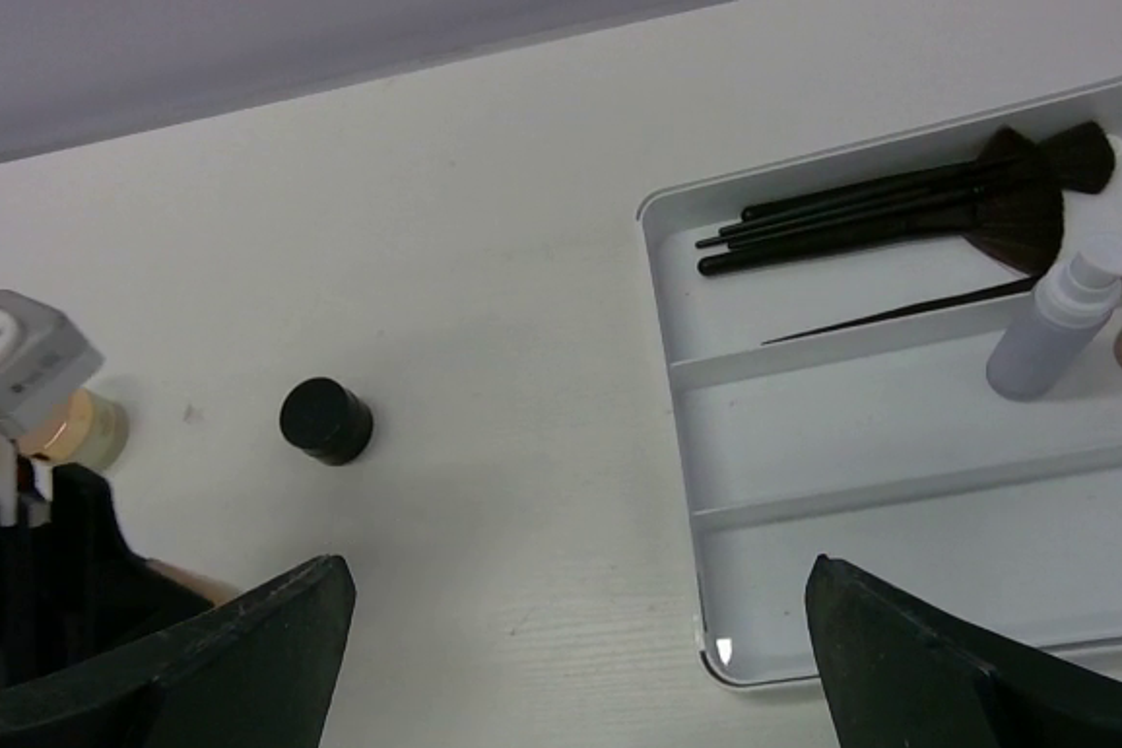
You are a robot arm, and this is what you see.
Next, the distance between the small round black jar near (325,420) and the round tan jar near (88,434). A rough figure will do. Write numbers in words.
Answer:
seventeen centimetres
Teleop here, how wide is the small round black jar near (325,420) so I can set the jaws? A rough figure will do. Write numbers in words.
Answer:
five centimetres
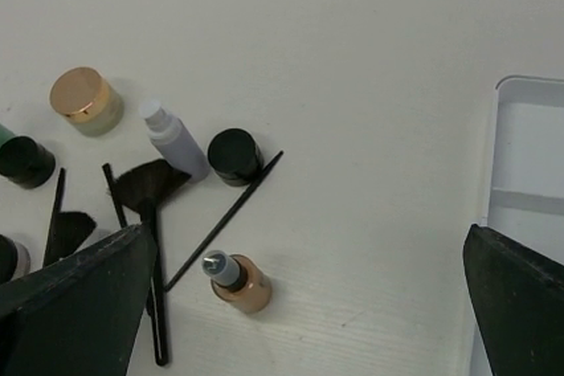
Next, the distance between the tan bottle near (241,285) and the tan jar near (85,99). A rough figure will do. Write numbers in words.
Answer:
twenty-five centimetres
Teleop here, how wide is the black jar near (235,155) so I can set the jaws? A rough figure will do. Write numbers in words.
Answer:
four centimetres
